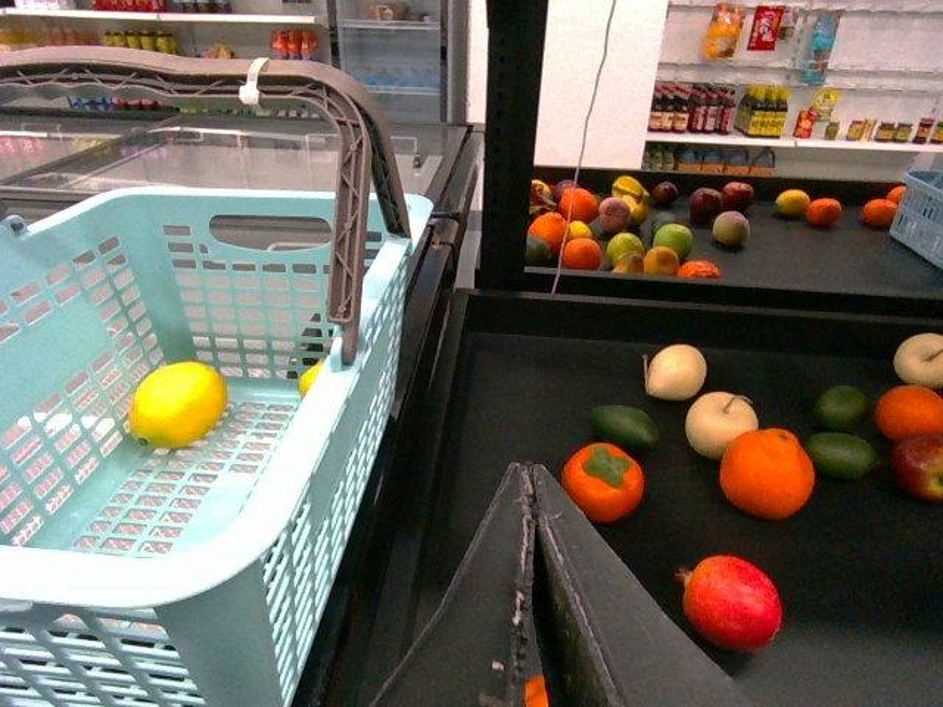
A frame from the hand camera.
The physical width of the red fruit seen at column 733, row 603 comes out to 7.9 centimetres.
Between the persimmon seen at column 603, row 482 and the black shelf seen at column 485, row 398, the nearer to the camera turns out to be the persimmon.
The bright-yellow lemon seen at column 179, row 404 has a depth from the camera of 46.4 centimetres.
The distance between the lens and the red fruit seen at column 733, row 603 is 49.7 centimetres.
